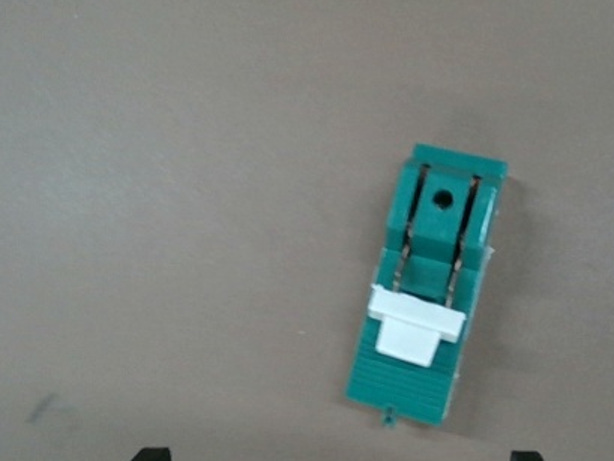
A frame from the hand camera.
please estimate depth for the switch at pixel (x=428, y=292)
24.6 cm or so.
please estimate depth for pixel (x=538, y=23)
About 28.9 cm from the camera.
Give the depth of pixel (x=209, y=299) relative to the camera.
Approximately 30.5 cm.
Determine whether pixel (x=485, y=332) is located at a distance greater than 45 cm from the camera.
no
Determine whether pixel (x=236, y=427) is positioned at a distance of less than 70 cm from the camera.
yes
